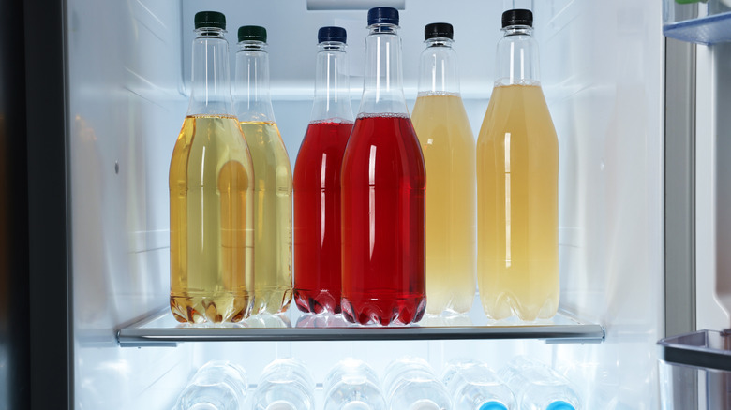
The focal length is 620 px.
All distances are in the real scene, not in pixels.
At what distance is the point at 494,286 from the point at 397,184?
8.4 inches

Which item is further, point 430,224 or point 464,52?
point 464,52

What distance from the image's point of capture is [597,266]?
906 mm

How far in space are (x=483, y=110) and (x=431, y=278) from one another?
1.44 ft

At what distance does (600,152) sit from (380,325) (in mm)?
405

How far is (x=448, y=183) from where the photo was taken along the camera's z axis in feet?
3.10

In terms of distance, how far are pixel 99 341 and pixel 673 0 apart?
0.78m

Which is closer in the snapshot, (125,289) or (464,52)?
(125,289)

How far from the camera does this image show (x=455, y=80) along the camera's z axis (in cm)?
96

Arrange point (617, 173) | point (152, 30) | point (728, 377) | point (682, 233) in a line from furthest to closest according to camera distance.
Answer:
point (152, 30)
point (617, 173)
point (682, 233)
point (728, 377)

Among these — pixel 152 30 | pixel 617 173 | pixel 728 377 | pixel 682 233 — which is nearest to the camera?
pixel 728 377

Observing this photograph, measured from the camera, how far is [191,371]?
122cm

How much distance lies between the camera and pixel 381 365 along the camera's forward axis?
123cm

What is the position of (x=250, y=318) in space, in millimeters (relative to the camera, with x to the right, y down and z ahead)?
(-168, 167, 906)

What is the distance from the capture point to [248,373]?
1238mm

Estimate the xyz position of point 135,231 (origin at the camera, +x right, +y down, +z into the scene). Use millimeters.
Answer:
(-351, 41, 944)

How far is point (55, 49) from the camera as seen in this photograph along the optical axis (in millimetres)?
737

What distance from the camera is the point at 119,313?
864 millimetres

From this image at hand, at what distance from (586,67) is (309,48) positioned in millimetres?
513

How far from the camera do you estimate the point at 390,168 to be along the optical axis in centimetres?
84

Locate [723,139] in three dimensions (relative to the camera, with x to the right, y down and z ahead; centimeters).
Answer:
(38, -7, 66)

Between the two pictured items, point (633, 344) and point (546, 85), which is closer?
point (633, 344)

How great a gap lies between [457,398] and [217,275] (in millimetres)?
397
